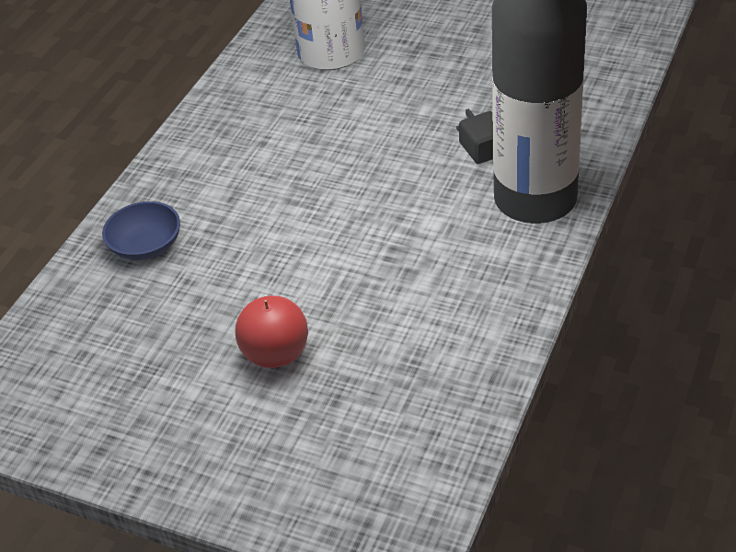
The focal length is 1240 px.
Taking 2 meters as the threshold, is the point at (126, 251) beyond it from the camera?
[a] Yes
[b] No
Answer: b
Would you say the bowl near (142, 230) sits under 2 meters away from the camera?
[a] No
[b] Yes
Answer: b
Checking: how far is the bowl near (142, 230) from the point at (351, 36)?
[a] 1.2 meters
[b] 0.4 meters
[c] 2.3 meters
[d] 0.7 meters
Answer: b
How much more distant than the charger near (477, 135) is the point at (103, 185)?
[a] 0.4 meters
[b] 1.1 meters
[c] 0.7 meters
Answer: b
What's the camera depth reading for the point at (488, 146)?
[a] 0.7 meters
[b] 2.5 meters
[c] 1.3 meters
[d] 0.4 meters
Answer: c
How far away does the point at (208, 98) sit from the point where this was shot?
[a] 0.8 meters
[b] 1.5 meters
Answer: b
